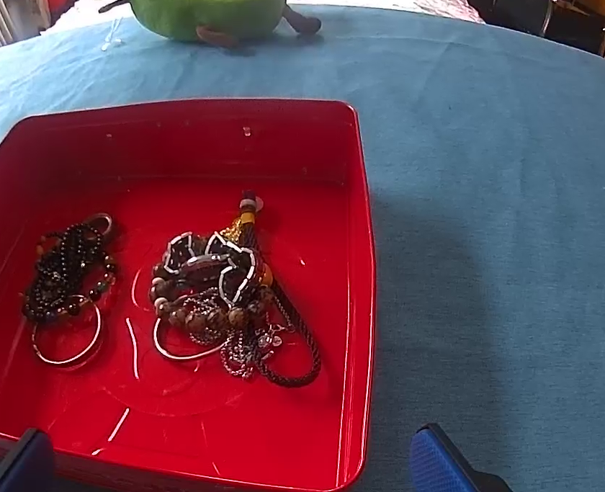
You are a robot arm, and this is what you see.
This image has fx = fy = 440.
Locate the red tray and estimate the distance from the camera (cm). (x=366, y=259), 20.8 cm
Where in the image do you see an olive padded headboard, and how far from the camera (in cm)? no olive padded headboard in this image
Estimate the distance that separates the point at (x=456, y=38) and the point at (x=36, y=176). 51.4 cm
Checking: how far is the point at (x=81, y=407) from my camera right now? 20.8 cm
